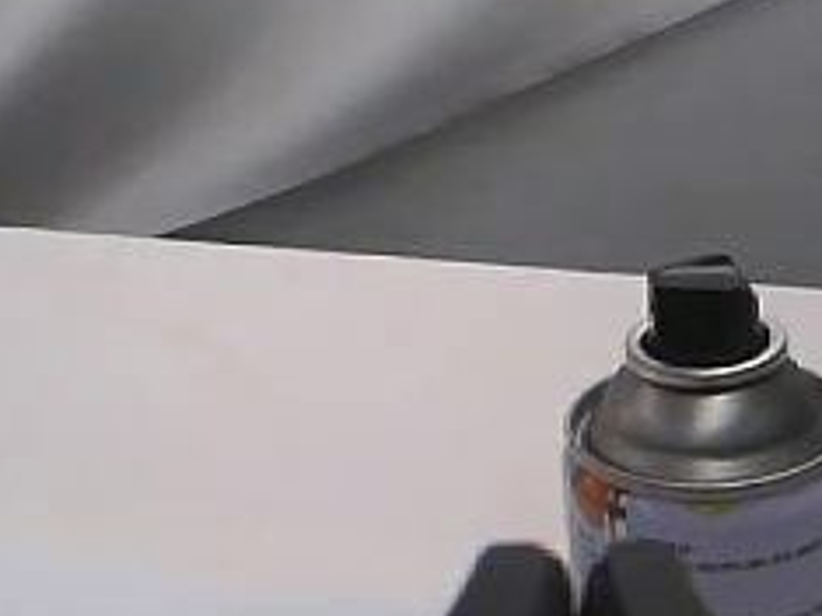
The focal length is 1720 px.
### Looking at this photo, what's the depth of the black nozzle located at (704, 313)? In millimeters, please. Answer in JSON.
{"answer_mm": 335}

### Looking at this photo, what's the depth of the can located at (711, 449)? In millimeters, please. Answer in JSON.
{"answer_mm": 324}

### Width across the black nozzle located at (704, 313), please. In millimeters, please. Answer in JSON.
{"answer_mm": 21}

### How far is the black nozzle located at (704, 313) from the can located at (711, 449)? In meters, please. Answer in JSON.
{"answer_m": 0.028}

